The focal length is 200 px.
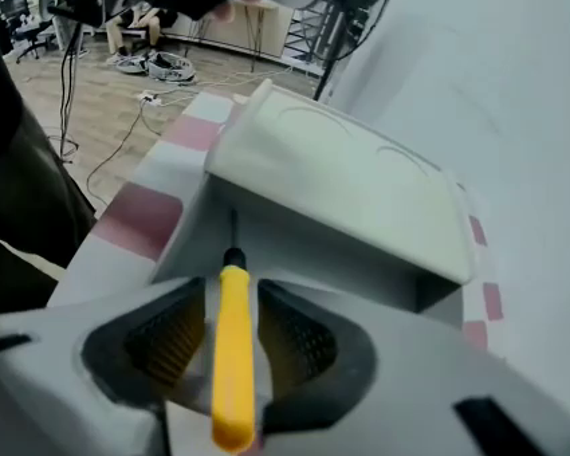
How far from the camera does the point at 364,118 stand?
3.028 ft

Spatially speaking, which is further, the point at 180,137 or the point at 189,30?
the point at 189,30

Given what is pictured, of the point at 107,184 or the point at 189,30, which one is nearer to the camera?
the point at 107,184

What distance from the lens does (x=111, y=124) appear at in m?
1.060

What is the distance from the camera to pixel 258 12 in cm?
159.3

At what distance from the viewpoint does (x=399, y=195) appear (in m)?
0.180

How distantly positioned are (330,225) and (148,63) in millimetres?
2425

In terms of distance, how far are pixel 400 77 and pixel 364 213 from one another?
880 mm

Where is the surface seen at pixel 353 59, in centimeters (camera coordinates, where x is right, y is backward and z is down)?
(55.8, -114.6, -115.8)

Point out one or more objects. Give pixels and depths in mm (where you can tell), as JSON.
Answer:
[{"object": "yellow-handled screwdriver", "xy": [231, 357]}, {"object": "grey container", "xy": [311, 258], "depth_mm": 199}]

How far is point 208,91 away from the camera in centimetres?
27.5

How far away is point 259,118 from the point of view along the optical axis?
0.555ft

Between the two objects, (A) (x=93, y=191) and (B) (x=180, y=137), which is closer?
(B) (x=180, y=137)

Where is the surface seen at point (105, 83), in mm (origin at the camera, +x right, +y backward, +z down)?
(-1765, -1174, -1385)

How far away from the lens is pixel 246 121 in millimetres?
159

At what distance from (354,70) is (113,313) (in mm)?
1586

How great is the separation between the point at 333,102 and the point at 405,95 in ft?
3.028

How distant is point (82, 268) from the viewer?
0.122 meters
